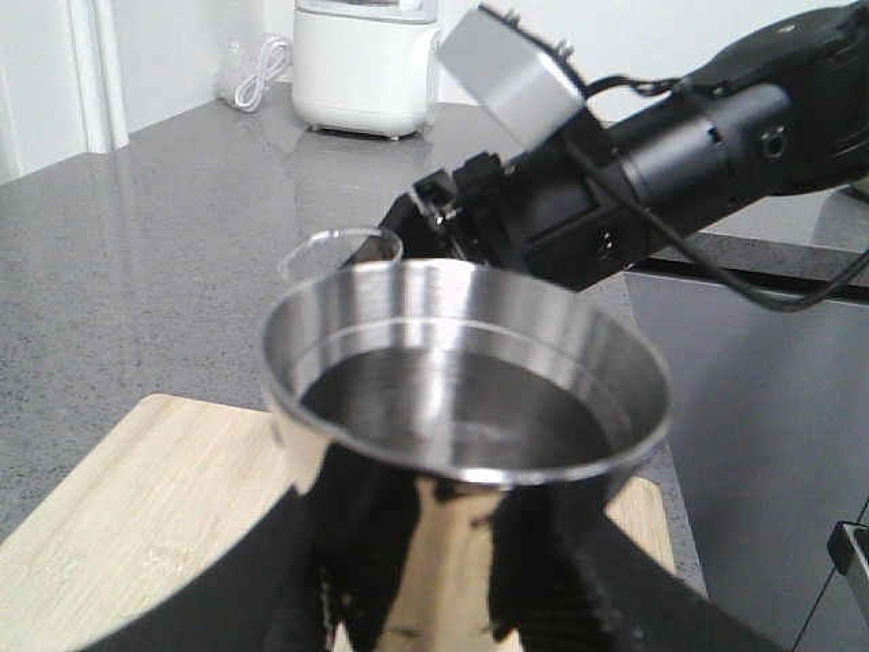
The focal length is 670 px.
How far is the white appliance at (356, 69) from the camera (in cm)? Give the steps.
True size ~ 20.5 cm
Edge pixels: (293, 69), (436, 69)
Size in the image = 436 - 293 = 143 px
Depth = focal length * true size / size in the image = 670 * 20.5 / 143 = 96.0 cm
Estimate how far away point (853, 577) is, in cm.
48.2
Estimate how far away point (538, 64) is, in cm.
21.2
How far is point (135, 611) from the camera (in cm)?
25.4
